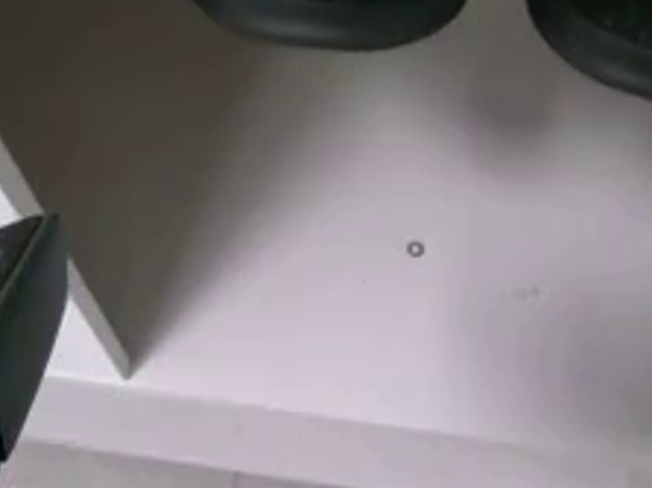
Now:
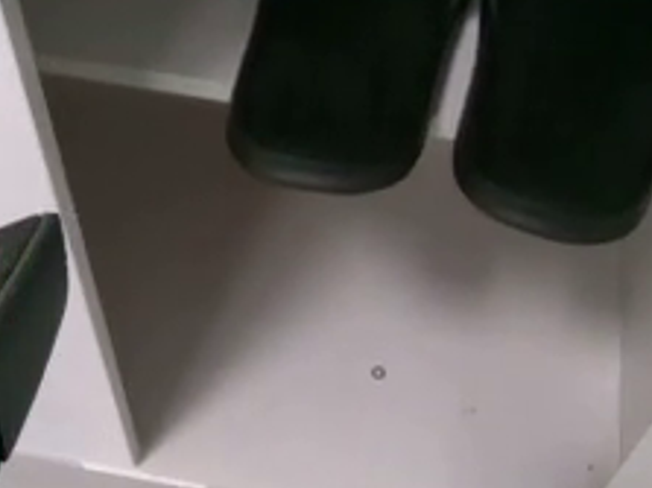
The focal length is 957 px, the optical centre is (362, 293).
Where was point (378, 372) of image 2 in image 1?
[415, 248]
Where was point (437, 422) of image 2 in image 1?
[489, 308]
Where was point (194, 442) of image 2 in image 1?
[190, 350]
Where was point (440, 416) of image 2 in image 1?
[492, 301]
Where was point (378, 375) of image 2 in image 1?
[415, 252]
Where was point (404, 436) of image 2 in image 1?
[450, 328]
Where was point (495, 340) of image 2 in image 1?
[558, 202]
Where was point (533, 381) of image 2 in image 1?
[606, 252]
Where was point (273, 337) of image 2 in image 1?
[283, 209]
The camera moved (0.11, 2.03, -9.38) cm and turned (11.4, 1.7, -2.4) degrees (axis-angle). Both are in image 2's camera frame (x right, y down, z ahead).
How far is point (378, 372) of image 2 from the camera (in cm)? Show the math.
Same point in image 1: (415, 248)
Lens distortion: small
Without the rotation = (415, 248) rotated by (-11.4, -1.7, 2.4) degrees = (385, 441)
Shift in y = 441 − 372 = 69 px
Pixels from centre = 441 − 293 = 148 px
Depth = (focal length × move down − pixels from centre × move ahead) / shift = (957 × 2.03 − 148 × (-9.38)) / 69 = (1942.71 − (-1388.24)) / 69 = 3330.95 / 69 = 48.3 cm
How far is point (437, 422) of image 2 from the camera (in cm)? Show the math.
Same point in image 1: (489, 308)
Lens distortion: small
Without the rotation = (489, 308) rotated by (-11.4, -1.7, 2.4) degrees = (458, 506)
Shift in y = 506 − 422 = 84 px
Pixels from centre = 506 − 293 = 213 px
Depth = (focal length × move down − pixels from centre × move ahead) / shift = (957 × 2.03 − 213 × (-9.38)) / 84 = (1942.71 − (-1997.94)) / 84 = 3940.65 / 84 = 46.9 cm
